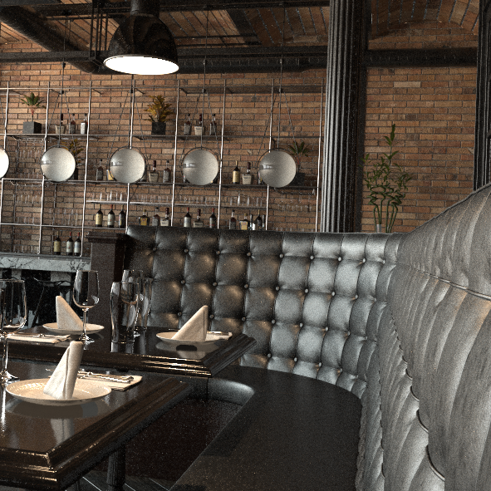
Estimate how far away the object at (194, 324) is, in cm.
268.4
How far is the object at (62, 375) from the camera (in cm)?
164.2
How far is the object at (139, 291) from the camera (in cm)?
282.6
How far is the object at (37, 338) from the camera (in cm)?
256.9
